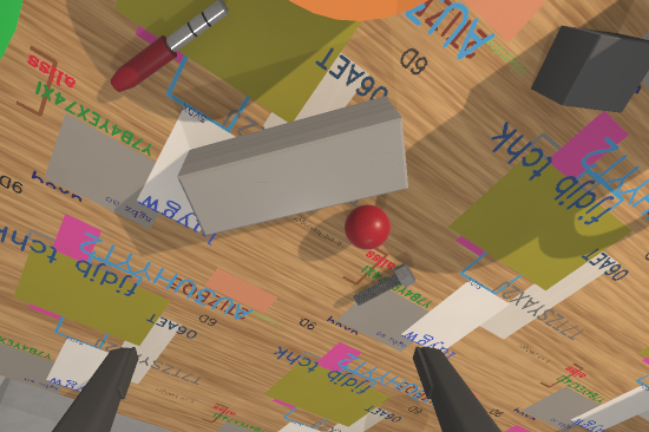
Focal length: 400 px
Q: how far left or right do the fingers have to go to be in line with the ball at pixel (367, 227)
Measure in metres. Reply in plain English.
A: The TCP must translate sideways to align with the ball at pixel (367, 227), by 0.049 metres to the right.
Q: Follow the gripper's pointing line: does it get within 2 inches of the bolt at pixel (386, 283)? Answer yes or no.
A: No
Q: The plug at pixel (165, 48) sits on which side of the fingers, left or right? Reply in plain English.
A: Aligning the TCP with the plug at pixel (165, 48) requires a shift to the left.
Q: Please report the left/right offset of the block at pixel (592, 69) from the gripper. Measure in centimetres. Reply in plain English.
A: Compared with the fingertips, the block at pixel (592, 69) sits off to the side by 12.7 centimetres to the right.
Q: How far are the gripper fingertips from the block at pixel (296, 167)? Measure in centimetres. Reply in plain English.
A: Straight-line range from the fingertips to the block at pixel (296, 167): 8.4 centimetres.
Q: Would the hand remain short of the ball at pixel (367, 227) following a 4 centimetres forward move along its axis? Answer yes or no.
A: Yes
